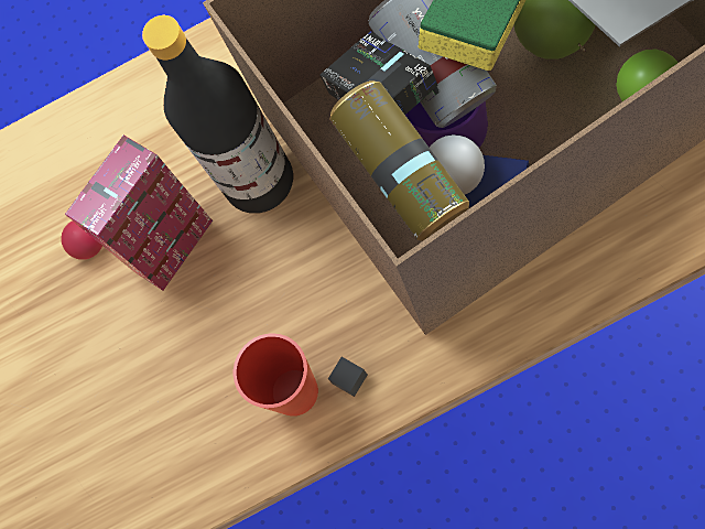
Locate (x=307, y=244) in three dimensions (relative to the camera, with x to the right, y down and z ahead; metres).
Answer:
(-0.045, -0.021, 1.079)

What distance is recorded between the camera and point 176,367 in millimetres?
1062

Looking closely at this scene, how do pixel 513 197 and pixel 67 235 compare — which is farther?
pixel 67 235

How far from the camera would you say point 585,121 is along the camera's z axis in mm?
1066

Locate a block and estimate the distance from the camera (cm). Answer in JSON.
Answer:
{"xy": [347, 376], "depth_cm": 100.4}

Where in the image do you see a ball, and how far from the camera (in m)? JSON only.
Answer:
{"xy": [461, 160], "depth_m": 0.959}

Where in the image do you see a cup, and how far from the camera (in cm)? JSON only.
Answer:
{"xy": [275, 375], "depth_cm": 102.9}

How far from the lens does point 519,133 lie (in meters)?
1.074

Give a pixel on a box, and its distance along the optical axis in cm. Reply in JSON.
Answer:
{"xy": [382, 66], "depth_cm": 95.1}

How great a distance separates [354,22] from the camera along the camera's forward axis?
108.3cm

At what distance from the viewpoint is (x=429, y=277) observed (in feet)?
2.924

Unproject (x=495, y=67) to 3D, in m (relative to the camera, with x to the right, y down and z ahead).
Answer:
(0.147, -0.203, 1.101)

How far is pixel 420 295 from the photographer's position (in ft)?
3.014

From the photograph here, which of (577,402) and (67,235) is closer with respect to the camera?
(67,235)

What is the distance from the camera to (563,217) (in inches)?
38.52

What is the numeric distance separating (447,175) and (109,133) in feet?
1.476

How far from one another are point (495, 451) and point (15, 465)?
0.975m

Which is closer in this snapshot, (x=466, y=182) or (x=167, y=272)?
(x=466, y=182)

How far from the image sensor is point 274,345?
97.1cm

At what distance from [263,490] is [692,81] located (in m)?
0.532

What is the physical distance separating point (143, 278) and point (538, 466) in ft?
3.121
